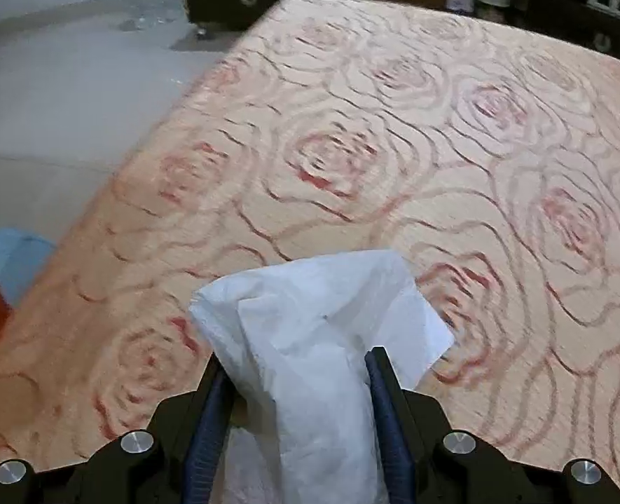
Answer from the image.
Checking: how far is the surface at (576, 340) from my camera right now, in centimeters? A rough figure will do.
20 cm
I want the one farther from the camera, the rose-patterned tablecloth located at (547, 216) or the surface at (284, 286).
the rose-patterned tablecloth located at (547, 216)
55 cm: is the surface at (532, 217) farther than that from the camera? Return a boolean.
false
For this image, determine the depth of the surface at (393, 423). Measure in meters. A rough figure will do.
0.08 m
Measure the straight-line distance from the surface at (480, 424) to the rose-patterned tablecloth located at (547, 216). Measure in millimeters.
151 mm
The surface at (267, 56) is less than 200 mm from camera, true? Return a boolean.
false
